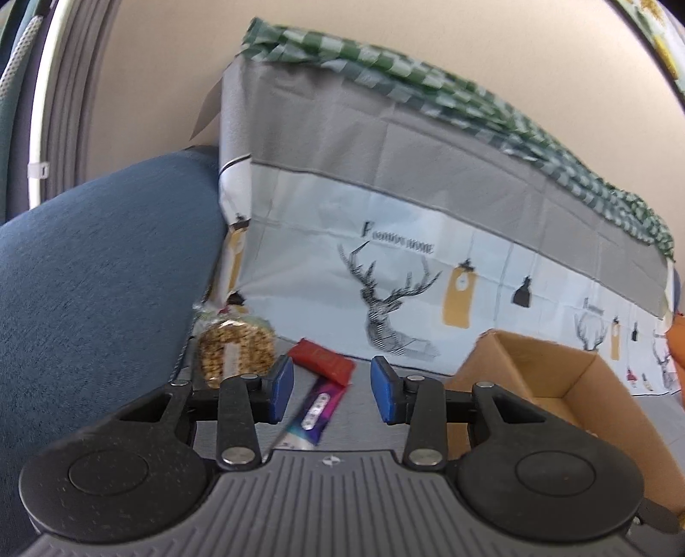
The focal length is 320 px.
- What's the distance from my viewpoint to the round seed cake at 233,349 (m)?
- 0.288 m
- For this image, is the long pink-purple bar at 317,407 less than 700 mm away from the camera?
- yes
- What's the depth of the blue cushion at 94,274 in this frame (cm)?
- 15.8 cm
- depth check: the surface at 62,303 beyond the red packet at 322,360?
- no
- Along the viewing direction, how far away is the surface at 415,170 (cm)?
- 51.5 cm
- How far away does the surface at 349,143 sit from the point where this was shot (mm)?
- 480 mm
